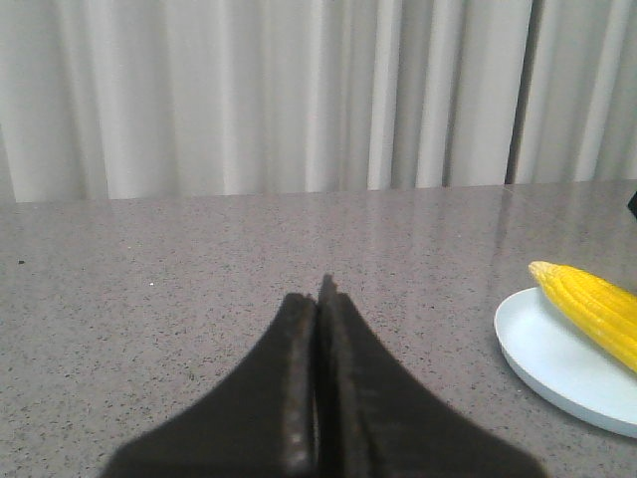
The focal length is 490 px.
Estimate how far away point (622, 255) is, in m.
0.573
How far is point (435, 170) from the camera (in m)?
0.816
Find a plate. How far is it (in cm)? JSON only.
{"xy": [547, 351], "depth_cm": 40.4}
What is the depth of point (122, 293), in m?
0.489
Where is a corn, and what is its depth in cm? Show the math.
Location: (598, 306)
Edges: (577, 325), (611, 284)
Size in pixels = sqrt((611 - 577)**2 + (325 - 284)**2) = 53 px
Physical size ~ 4.5 cm
Depth = focal length * physical size / size in pixels = 490 * 4.5 / 53 = 41.6 cm
